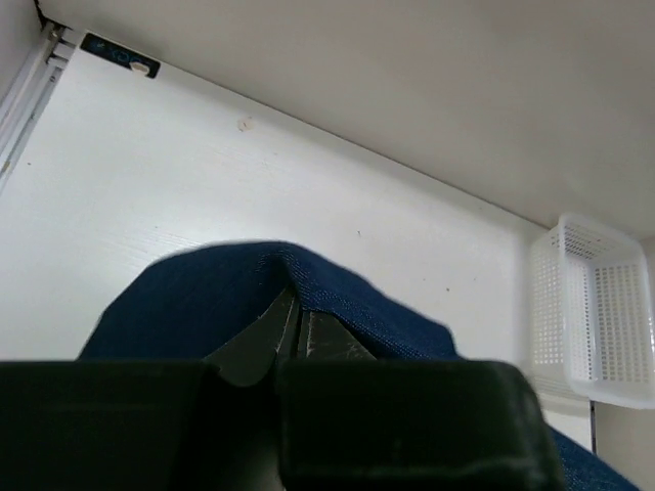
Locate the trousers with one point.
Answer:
[194, 297]

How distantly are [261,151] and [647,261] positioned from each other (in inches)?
33.00

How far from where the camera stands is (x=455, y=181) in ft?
2.579

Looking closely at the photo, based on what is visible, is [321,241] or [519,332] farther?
[519,332]

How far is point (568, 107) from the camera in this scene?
0.549 m

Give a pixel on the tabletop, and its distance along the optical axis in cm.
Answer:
[133,184], 57.0 cm

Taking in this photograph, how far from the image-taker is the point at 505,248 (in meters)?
0.824

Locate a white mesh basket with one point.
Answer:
(594, 307)

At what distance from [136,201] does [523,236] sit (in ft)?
2.467

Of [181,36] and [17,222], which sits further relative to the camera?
[181,36]

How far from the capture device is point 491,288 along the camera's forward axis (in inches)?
30.95

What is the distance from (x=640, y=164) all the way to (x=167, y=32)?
2.455 feet

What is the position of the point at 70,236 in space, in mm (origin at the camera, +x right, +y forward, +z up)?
(-328, 524, 17)

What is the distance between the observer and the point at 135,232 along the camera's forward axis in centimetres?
55.6

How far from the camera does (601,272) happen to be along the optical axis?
90.8 centimetres

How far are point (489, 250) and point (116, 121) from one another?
0.704 metres

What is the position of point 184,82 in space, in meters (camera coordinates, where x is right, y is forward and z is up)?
(-0.215, 0.636, 0.266)

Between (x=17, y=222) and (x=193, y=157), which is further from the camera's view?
(x=193, y=157)

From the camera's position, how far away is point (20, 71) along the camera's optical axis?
0.561 m

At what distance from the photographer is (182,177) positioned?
60.0 centimetres
